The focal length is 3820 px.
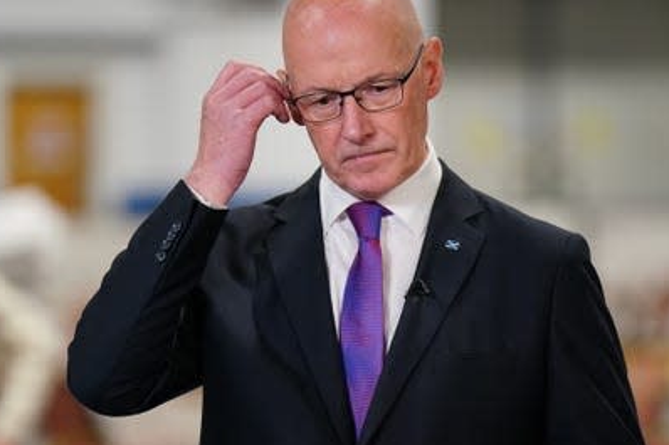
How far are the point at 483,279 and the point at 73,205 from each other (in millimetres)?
17269

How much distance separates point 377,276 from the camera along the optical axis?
13.5 feet

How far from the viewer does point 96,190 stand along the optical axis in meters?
21.5

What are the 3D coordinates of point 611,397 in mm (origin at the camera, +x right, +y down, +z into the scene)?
(300, 189, 4131)

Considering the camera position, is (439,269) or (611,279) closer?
(439,269)

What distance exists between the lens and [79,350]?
4.07 m

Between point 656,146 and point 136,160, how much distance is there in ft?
11.7

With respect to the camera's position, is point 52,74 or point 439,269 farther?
point 52,74

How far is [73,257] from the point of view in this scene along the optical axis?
62.6ft

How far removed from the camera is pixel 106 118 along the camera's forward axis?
70.1 feet

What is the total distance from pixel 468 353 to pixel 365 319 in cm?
14

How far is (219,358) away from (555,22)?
19.2 metres

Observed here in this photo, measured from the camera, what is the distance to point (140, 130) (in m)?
21.4

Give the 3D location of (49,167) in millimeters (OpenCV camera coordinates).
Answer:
(-1582, -308, 21210)

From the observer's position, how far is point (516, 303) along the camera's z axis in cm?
409

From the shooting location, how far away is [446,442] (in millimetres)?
4033

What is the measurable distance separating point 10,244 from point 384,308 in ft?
33.3

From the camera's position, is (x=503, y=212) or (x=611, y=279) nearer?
(x=503, y=212)

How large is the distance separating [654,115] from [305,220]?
1926cm

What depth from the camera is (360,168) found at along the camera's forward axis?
13.3 feet

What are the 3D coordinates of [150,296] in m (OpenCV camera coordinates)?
(-0.19, 0.08, 3.99)
